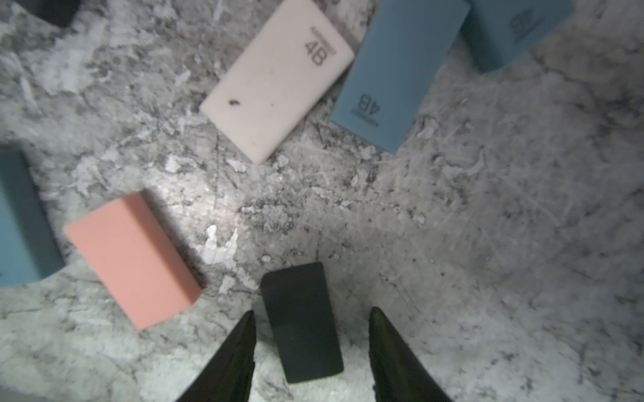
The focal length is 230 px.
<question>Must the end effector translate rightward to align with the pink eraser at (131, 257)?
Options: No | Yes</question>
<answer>No</answer>
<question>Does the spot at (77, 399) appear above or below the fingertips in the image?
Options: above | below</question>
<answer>below</answer>
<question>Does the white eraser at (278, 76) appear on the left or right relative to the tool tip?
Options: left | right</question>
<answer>left</answer>
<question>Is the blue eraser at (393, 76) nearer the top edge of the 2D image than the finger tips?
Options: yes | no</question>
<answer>yes</answer>
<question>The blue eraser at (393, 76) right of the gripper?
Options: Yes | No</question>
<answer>Yes</answer>
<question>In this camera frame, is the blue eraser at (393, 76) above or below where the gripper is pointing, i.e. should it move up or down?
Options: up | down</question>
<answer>up</answer>
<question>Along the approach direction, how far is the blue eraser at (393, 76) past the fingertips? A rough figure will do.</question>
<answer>17 mm</answer>
